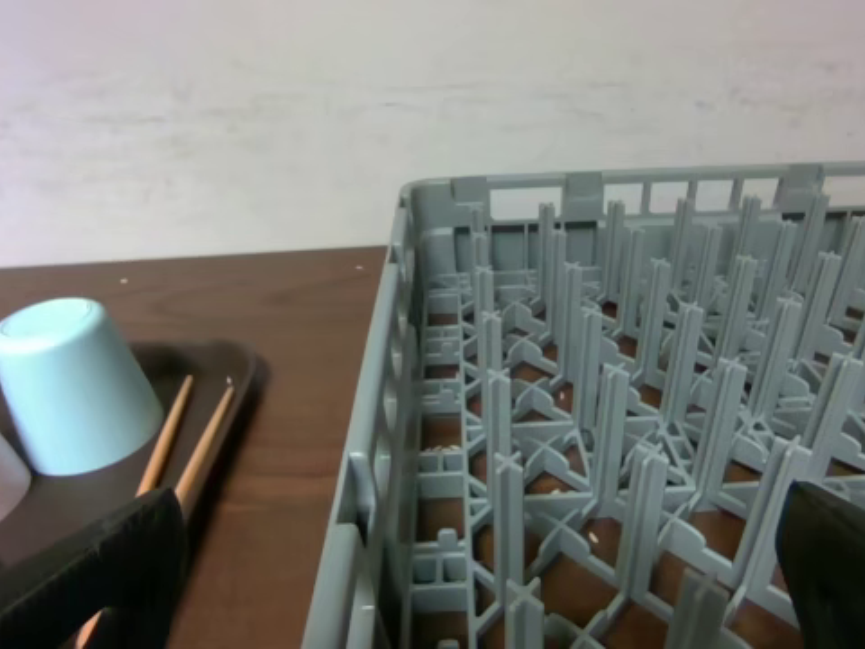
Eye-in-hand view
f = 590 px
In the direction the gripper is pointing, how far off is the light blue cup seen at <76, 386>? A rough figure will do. 197 millimetres.
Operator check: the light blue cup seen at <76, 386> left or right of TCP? Left.
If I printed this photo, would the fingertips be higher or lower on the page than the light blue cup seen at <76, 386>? Lower.
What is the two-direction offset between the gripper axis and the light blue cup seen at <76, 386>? 220 millimetres to the left, 91 millimetres down.
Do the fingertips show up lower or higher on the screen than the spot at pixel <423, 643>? Higher.
